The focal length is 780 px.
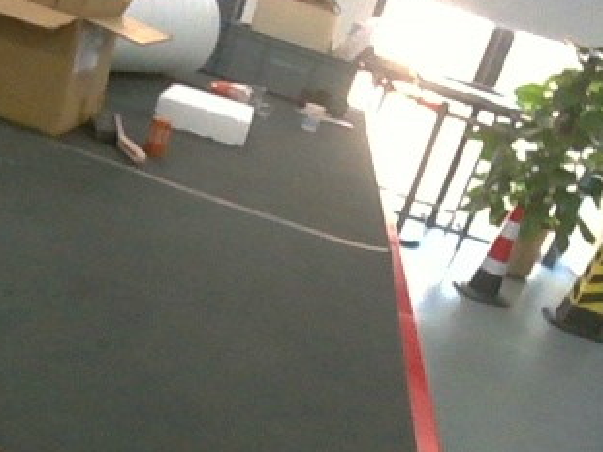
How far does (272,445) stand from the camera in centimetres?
78.0

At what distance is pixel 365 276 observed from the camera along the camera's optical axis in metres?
1.39

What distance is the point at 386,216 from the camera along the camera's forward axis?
6.071ft

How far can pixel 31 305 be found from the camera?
0.87m

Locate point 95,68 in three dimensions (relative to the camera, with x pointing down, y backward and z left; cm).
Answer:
(-35.0, -171.5, 46.2)

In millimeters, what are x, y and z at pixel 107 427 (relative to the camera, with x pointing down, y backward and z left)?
(190, -705, 182)

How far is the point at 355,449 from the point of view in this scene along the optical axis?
0.83 meters

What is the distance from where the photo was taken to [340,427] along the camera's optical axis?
0.86 meters

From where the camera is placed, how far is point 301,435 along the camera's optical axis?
81.7 cm

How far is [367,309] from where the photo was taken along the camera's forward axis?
1.23 m

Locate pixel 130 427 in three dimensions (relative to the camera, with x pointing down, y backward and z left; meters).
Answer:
(0.193, -0.719, 0.163)

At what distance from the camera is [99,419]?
0.71 meters

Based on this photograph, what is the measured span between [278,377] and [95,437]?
28.4 cm
